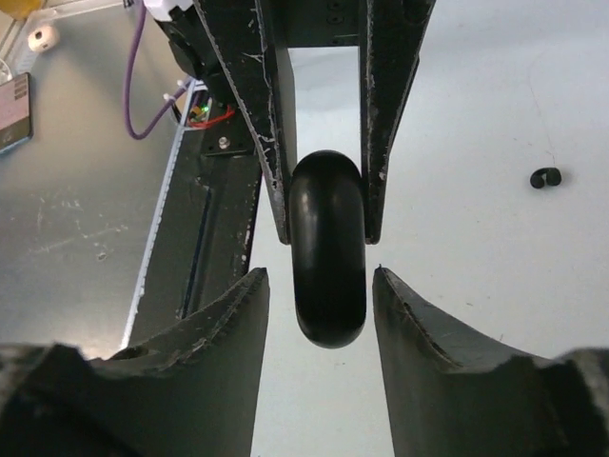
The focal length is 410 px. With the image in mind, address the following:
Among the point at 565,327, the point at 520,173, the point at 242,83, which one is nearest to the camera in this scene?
the point at 242,83

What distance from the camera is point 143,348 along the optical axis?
78mm

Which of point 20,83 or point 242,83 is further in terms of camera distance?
point 20,83

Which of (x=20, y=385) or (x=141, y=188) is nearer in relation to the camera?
(x=20, y=385)

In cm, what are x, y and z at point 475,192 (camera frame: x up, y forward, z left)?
(3.6, 40.1, -17.1)

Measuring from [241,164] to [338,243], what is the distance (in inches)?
15.41

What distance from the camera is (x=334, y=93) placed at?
50.8cm

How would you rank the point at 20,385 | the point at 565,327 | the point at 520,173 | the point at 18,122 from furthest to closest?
the point at 18,122 > the point at 520,173 > the point at 565,327 > the point at 20,385

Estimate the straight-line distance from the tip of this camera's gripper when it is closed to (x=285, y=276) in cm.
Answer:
27.6

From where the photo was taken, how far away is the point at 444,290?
37.0cm

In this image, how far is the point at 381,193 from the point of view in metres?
0.134

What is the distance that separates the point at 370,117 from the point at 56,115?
68.0 centimetres

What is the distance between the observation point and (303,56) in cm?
55.2

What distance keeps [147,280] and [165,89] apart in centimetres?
29.5

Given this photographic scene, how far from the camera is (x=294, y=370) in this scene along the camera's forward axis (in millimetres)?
378

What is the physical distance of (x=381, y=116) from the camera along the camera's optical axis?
119 mm

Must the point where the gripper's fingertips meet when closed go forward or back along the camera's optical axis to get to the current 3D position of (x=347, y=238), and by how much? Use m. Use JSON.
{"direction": "back", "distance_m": 0.023}

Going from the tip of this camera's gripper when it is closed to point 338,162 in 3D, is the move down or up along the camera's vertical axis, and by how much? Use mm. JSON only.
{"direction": "up", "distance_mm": 38}

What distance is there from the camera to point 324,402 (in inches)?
14.16

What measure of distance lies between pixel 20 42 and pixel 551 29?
876 millimetres

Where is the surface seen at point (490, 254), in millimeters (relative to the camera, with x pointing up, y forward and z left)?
(-24, 371, -172)

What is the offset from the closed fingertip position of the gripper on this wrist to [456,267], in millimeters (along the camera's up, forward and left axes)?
(-18, 226, -136)

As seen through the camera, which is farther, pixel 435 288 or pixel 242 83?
pixel 435 288

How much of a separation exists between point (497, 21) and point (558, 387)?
0.561m

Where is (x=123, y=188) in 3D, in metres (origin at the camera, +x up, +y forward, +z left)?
(0.052, 0.538, 0.234)

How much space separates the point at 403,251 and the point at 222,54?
31.7 centimetres

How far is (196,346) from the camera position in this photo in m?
0.079
